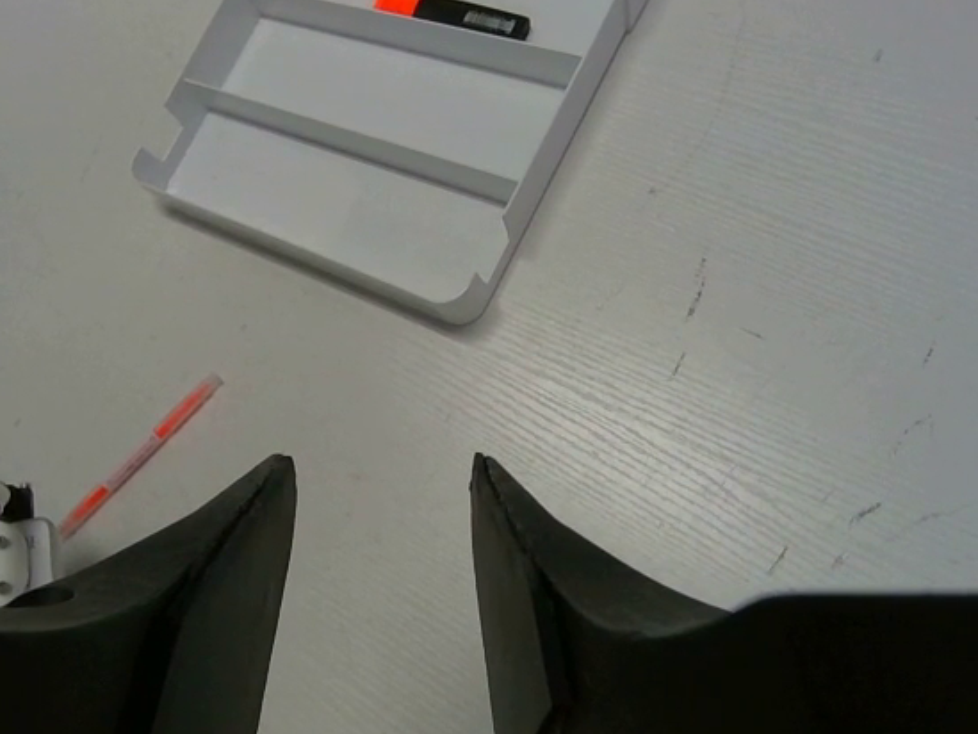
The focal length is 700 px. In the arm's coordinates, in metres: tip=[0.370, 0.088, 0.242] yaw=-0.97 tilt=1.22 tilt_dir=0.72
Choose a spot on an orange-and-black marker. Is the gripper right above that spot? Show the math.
Orange-and-black marker: at (398, 0)
Spot straight below the gripper: (539, 557)
Error right in the picture ~ -0.068 m
Error up in the picture ~ 0.351 m
Picture right, in the arm's axes = (cos(yaw), sin(yaw)) = (cos(-0.97), sin(-0.97)) = (0.565, -0.825)
Picture up, in the arm's axes = (-sin(yaw), cos(yaw)) = (0.825, 0.565)
Move = error right * picture right + error up * picture up = -0.068 * (0.565, -0.825) + 0.351 * (0.825, 0.565) = (0.251, 0.254) m
New position = tip + move = (0.370, 0.088) + (0.251, 0.254) = (0.621, 0.342) m
Length of the move = sqrt(0.251**2 + 0.254**2) = 0.357 m
Lined up (within 0.02 m)? 0.357 >= 0.02, so no
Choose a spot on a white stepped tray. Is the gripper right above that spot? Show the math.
White stepped tray: at (382, 148)
Spot straight below the gripper: (539, 557)
Error right in the picture ~ -0.081 m
Error up in the picture ~ 0.247 m
Picture right, in the arm's axes = (cos(yaw), sin(yaw)) = (cos(-0.97), sin(-0.97)) = (0.565, -0.825)
Picture up, in the arm's axes = (-sin(yaw), cos(yaw)) = (0.825, 0.565)
Move = error right * picture right + error up * picture up = -0.081 * (0.565, -0.825) + 0.247 * (0.825, 0.565) = (0.158, 0.206) m
New position = tip + move = (0.370, 0.088) + (0.158, 0.206) = (0.528, 0.294) m
Length of the move = sqrt(0.158**2 + 0.206**2) = 0.260 m
Lined up (within 0.02 m)? 0.260 >= 0.02, so no
